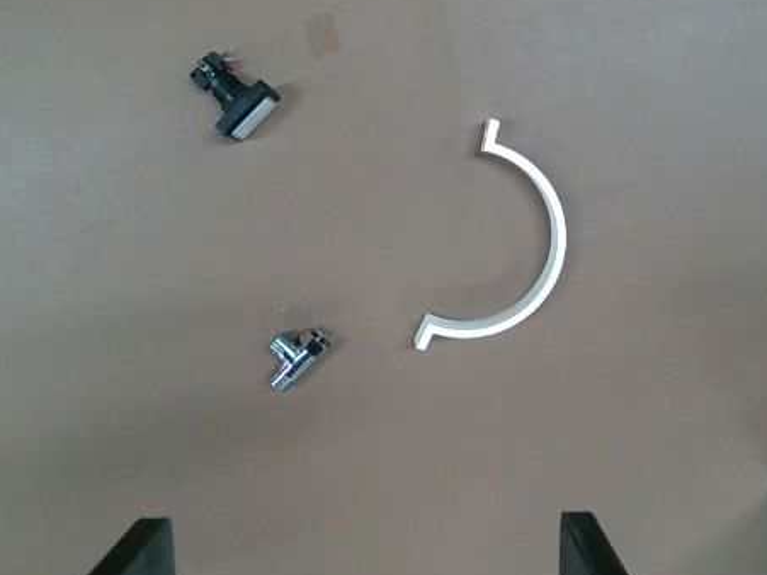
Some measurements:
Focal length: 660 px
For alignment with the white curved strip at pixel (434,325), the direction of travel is right.
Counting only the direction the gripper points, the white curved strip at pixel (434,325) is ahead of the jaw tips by 37.5 centimetres.
